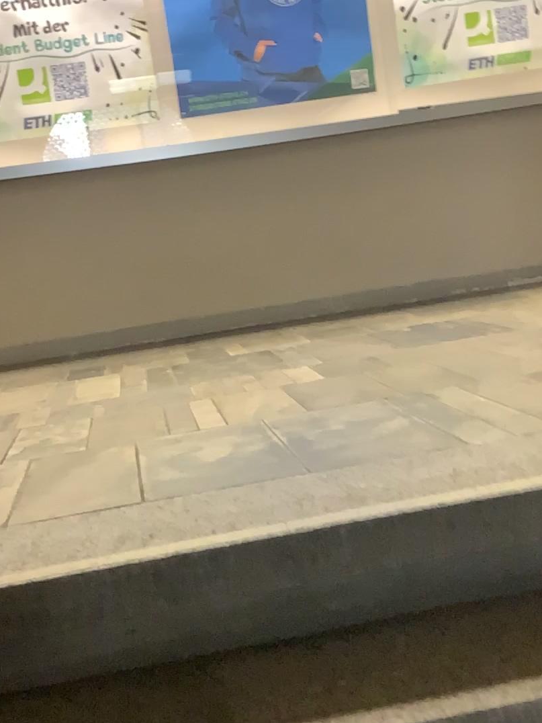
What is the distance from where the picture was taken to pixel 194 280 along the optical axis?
15.0ft

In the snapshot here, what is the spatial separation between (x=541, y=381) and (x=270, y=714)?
1222 mm

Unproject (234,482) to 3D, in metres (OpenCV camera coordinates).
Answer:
(-0.06, 0.20, 1.78)

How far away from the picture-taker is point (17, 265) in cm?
446

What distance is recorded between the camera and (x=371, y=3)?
4.52 m

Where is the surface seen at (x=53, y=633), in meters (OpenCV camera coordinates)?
(-0.30, 0.37, 1.45)

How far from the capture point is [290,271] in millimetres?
4618

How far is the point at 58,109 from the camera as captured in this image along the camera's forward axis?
14.4 feet

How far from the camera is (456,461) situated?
1.69 m

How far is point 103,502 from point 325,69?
3156 millimetres

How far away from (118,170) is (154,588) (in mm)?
3199

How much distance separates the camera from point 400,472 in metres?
1.67

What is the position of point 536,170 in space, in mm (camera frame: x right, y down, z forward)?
(1169, -841, 4729)

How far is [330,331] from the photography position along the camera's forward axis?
13.7 ft

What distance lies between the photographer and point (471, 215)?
15.4 ft
